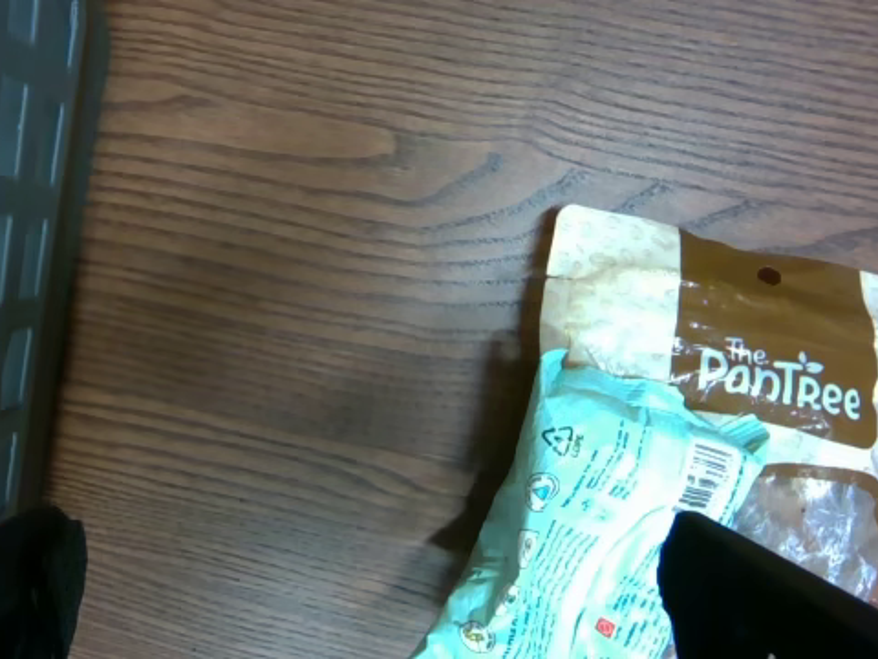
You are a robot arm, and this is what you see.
### how far is the brown Pantree pouch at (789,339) off the gripper centerline, left or right? Roughly is fine.
Right 143 mm

### How far should you strafe to line up with the pale green packet? Roughly is fine.
Right 81 mm

### By how much should the gripper move forward to bring its tips level with the brown Pantree pouch? Roughly is fine.
Approximately 104 mm

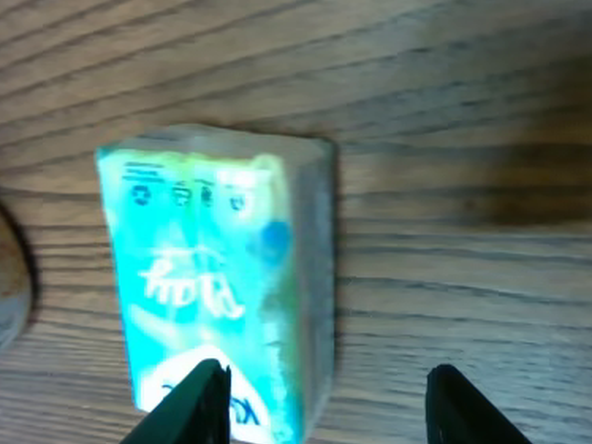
### how far is the pale green packet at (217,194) off the gripper centerline, left or right? Roughly is fine.
Left 26 mm

### By how much should the gripper move forward to bring its tips level with the pale green packet? Roughly is fine.
Approximately 27 mm

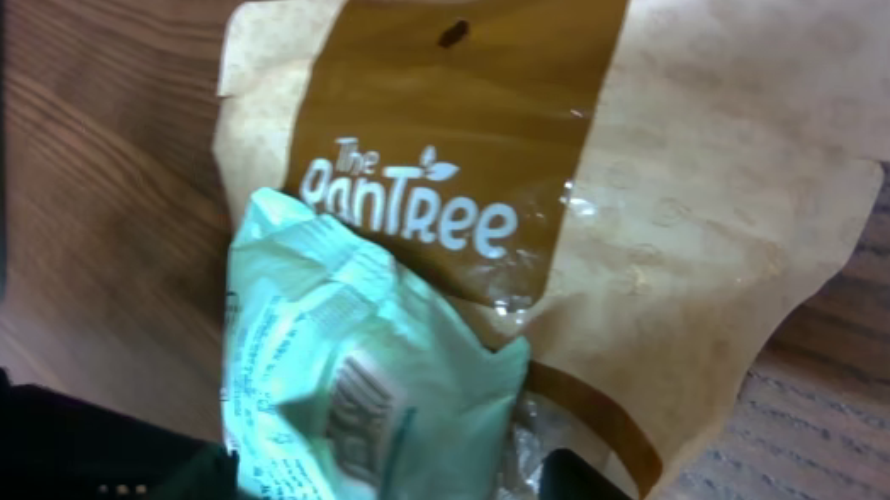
### how far is the pale green packet off the gripper centerline, left or right? Roughly is fine.
Left 6 mm

### By how much should the gripper move forward to bring its tips level with the brown Pantree pouch? Roughly is fine.
Approximately 29 mm

